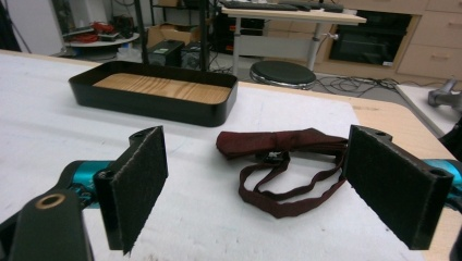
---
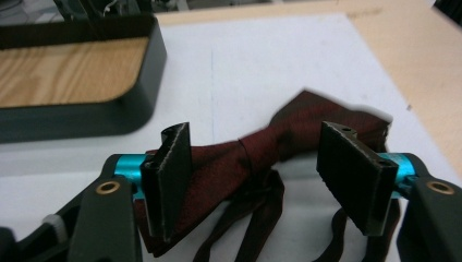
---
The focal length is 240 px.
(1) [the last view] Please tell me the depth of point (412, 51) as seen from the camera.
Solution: 0.7 feet
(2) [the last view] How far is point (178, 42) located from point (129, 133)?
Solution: 0.3 feet
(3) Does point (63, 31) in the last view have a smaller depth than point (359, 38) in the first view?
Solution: yep
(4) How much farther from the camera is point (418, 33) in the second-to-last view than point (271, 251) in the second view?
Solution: 6.4 feet
